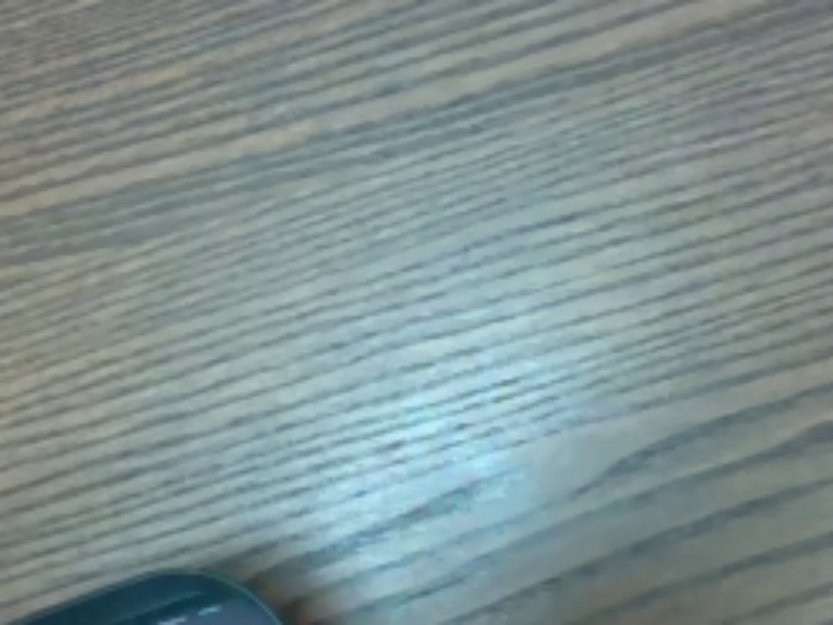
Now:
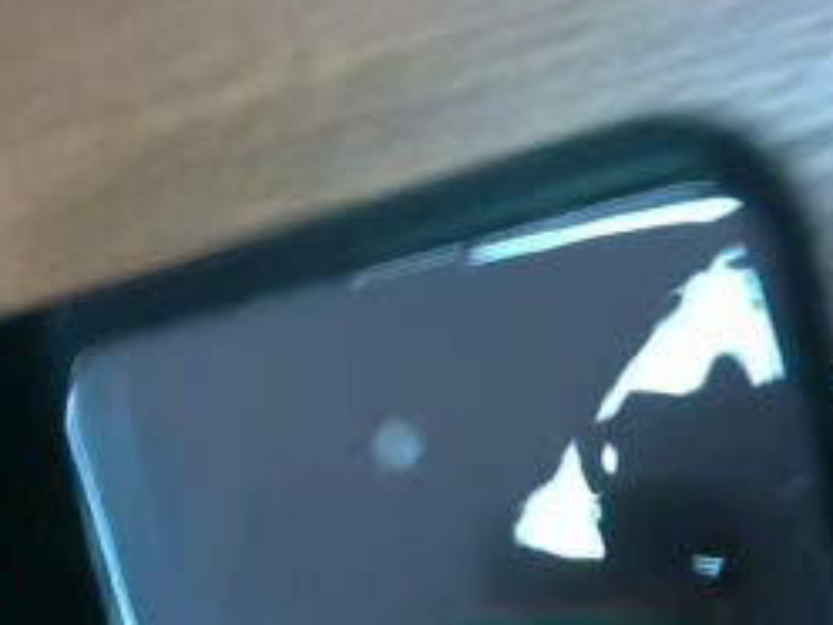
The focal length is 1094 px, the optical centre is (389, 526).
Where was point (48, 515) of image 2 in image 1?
out of view
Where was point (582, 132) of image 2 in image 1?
[141, 556]
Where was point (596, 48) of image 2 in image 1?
[145, 488]
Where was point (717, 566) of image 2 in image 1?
out of view
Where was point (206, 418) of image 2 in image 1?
out of view
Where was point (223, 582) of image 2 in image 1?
out of view
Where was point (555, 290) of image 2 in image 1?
out of view
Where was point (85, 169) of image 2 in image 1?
out of view
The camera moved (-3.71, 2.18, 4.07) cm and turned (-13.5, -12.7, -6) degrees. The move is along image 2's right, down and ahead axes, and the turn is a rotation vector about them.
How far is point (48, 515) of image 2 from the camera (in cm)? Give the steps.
Match in image 1: out of view, so can't triangulate
Estimated depth ≈ 26.6 cm
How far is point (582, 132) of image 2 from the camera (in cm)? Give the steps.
Match in image 1: (141, 556)
Lens distortion: small
With the camera's turn undone = (141, 556) rotated by (13.5, 12.7, 6) degrees = (397, 283)
Shift in x = 397 − 582 = -185 px
Pixels from centre = 397 − 389 = 8 px
Depth = (focal length × move right − pixels from centre × move ahead) / shift = (1094 × (-3.71) − 8 × 4.07) / (-185) = (-4058.74 − 32.56) / (-185) = -4091.3 / (-185) = 22.1 cm
